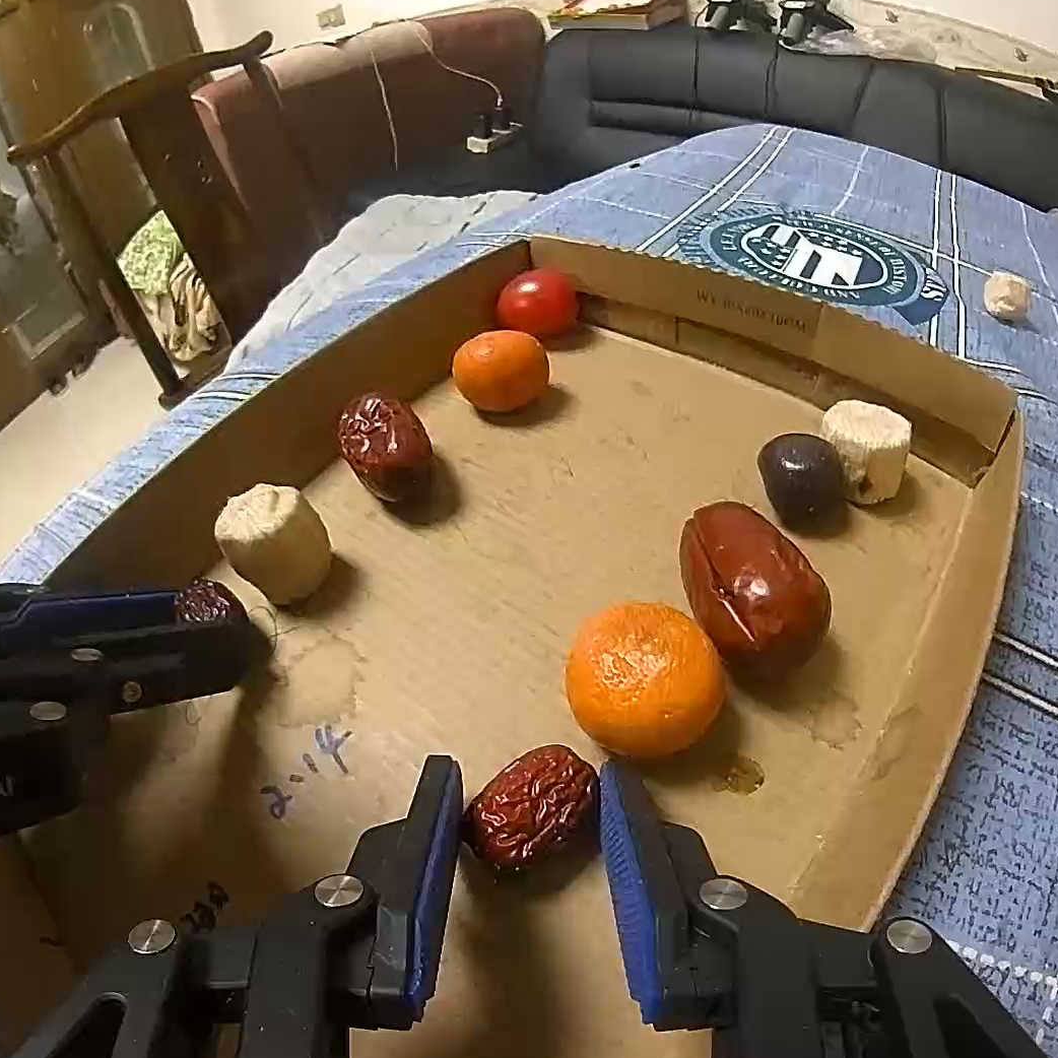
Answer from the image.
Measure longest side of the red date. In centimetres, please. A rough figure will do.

About 3 centimetres

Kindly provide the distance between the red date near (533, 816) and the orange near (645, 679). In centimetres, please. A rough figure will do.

About 3 centimetres

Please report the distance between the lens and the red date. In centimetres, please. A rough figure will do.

About 11 centimetres

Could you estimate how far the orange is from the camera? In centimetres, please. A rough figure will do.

About 11 centimetres

